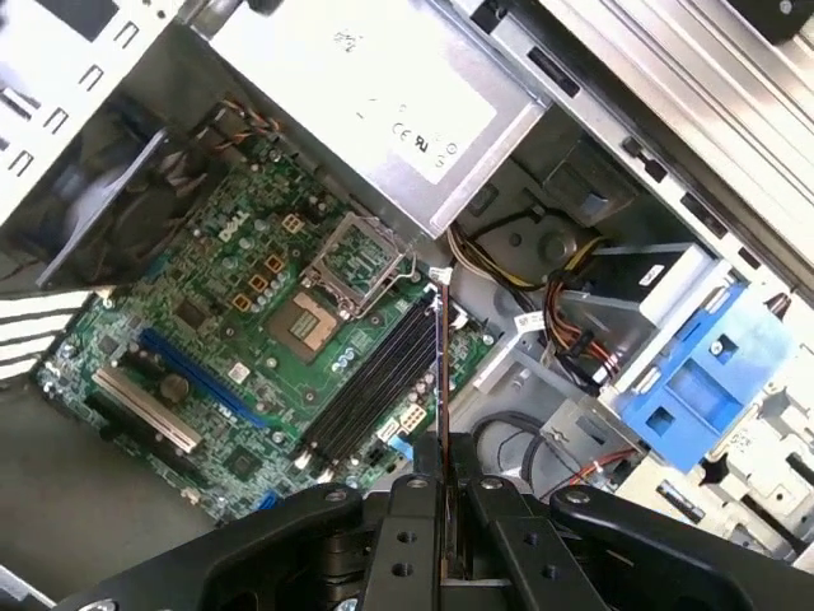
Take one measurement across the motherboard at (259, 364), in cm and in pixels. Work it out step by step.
True span: about 24.8 cm
Opposite edges: (171, 484), (369, 217)
Span in pixels = sqrt((369 - 171)^2 + (484 - 217)^2) = 332 px
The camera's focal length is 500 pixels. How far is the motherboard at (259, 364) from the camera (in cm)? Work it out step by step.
Distance = focal length * true span / span in pixels = 500 * 24.8 / 332 = 37.3 cm
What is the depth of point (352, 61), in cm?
21.6
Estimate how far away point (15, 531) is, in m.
0.27
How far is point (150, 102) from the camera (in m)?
0.24
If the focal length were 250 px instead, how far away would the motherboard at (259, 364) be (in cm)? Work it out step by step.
Distance = focal length * true span / span in pixels = 250 * 24.8 / 332 = 18.7 cm
